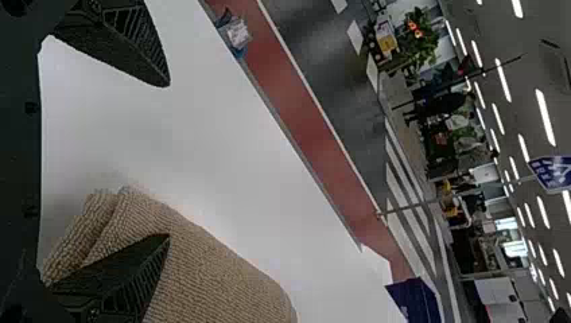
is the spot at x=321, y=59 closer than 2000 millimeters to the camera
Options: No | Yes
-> No
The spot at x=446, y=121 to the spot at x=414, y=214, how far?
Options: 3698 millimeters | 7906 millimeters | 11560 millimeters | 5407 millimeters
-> 3698 millimeters
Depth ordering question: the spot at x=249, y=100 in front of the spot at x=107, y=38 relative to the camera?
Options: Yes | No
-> No
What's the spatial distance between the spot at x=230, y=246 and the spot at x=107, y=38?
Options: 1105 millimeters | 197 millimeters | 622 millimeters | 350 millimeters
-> 197 millimeters
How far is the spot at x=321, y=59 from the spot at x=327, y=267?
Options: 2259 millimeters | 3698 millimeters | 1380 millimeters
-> 3698 millimeters
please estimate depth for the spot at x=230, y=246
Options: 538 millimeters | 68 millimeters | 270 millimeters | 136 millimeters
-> 270 millimeters
